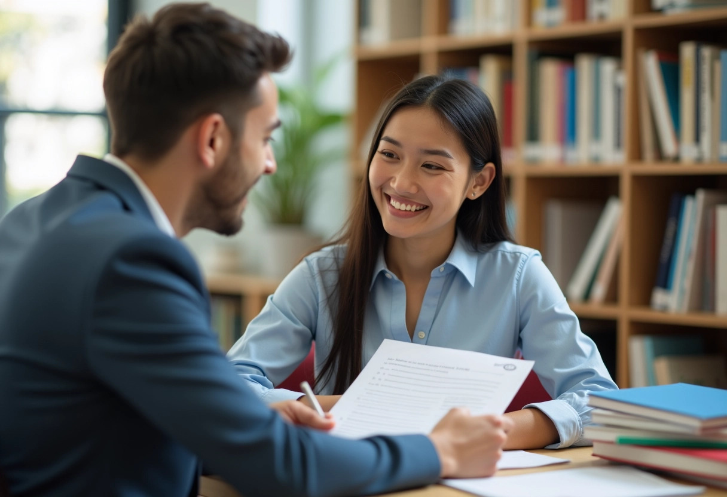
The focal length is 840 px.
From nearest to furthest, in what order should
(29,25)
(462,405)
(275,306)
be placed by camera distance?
(462,405), (275,306), (29,25)

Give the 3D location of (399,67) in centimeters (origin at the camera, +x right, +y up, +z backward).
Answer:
(16, 78, -364)

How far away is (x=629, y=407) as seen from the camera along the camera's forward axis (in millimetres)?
1286

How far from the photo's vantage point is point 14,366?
1.07 metres

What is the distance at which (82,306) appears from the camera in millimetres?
1000

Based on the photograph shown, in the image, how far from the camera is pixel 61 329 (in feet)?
3.37

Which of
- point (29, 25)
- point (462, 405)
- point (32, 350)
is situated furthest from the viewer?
point (29, 25)

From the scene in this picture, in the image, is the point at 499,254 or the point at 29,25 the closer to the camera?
the point at 499,254

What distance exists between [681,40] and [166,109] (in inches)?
88.0

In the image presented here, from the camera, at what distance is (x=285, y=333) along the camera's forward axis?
1.83 meters

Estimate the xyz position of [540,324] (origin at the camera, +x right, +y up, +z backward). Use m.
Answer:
(0.38, -0.16, -1.78)

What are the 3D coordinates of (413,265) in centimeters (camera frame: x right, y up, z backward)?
(12, -4, -197)

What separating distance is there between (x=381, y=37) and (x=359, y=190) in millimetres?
1614

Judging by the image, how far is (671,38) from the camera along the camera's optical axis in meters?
2.82

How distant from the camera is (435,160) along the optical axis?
1.86m

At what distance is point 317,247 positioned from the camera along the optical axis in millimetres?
1997

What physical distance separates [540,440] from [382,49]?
90.4 inches

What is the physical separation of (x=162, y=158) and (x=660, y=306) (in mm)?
2029

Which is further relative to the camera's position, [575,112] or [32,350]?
[575,112]

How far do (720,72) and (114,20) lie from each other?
3081 mm

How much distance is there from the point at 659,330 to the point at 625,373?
0.22 m

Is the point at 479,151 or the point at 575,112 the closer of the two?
the point at 479,151

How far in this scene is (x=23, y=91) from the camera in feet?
13.7
